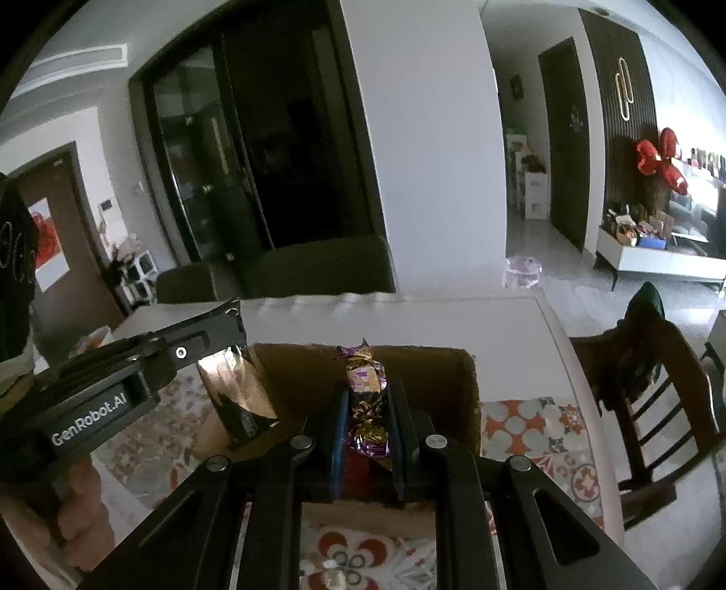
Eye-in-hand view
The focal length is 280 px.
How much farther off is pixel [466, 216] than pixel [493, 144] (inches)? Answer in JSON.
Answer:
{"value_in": 9.1}
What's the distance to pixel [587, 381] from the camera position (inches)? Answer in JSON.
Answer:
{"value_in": 12.4}
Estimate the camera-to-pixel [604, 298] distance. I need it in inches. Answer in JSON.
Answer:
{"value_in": 58.7}
